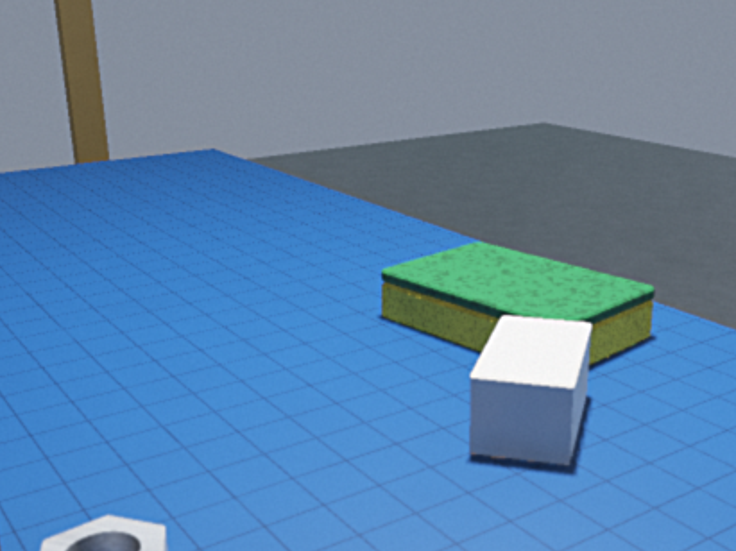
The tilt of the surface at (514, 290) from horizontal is 0 deg.
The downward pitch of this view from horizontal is 18 deg.
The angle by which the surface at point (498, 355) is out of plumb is 90 deg.
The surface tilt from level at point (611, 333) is 89 deg.
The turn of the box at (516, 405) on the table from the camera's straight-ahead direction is 18 deg.
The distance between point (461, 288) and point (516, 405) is 116 mm.
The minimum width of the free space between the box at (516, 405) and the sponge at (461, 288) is 10 mm.
